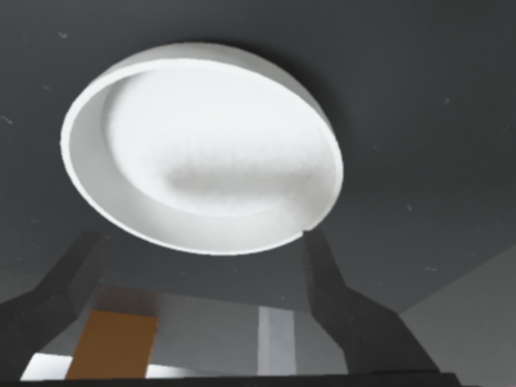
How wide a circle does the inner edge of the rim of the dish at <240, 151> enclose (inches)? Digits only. 4.0
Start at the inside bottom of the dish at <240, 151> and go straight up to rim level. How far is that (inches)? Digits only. 0.8
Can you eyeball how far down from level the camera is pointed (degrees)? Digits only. 40
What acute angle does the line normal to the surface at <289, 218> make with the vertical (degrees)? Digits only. 79
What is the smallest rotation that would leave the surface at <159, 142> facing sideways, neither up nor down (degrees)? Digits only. 90
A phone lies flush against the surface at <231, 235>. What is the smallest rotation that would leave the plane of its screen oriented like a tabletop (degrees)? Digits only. 80
